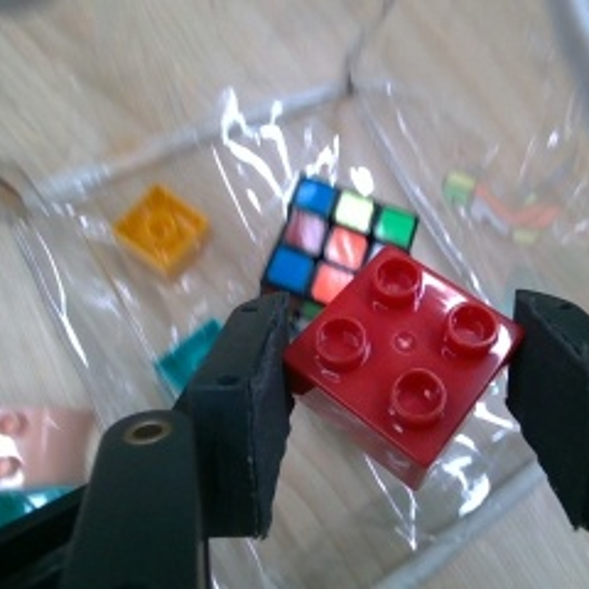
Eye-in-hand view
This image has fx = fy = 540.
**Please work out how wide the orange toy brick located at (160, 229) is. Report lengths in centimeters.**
3.3 cm

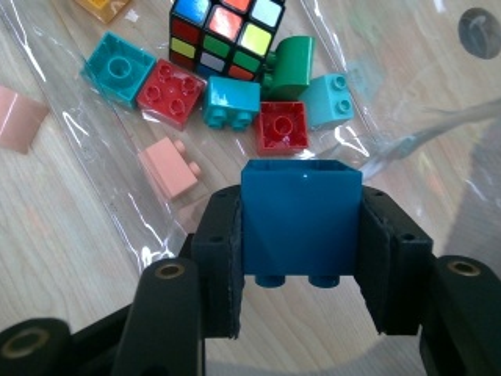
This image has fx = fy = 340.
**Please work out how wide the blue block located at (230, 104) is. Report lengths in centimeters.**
3.3 cm

